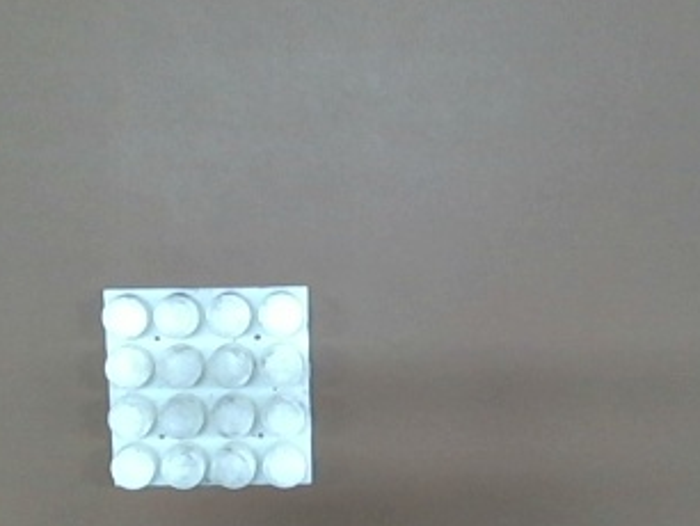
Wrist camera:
Q: Guess how far the surface at (637, 378) is from the lens.
(A) 32 cm
(B) 18 cm
(C) 96 cm
(D) 55 cm
A: D
Q: What distance separates the surface at (570, 220) from the camera?
(A) 55 cm
(B) 121 cm
(C) 25 cm
A: A
Q: Give the depth of the surface at (17, 504) relative to the camera.
(A) 14 cm
(B) 28 cm
(C) 112 cm
(D) 56 cm
A: D
Q: From the camera, how far is the surface at (78, 522)?
(A) 117 cm
(B) 81 cm
(C) 56 cm
A: C
